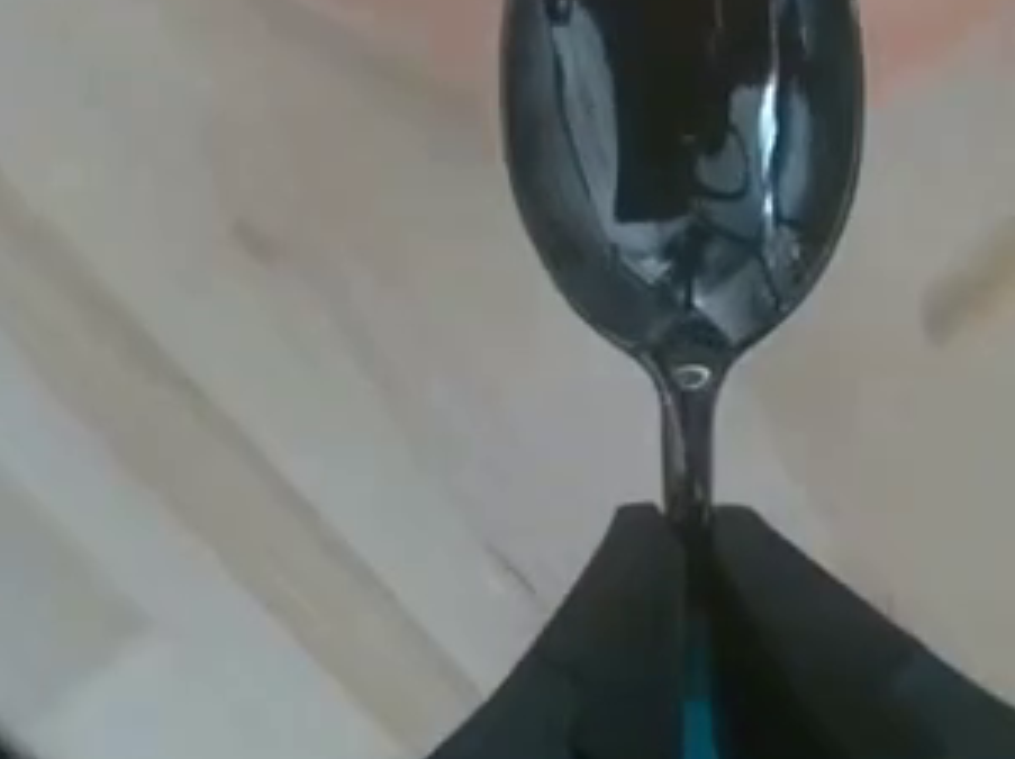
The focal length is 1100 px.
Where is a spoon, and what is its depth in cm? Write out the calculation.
Location: (682, 25)
Edges: (507, 165), (858, 165)
Size in pixels = 858 - 507 = 351 px
True size ≈ 3.4 cm
Depth = focal length × true size / size in pixels = 1100 × 3.4 / 351 = 10.7 cm
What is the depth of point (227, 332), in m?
0.24
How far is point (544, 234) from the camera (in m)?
0.11
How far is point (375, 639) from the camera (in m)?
0.26
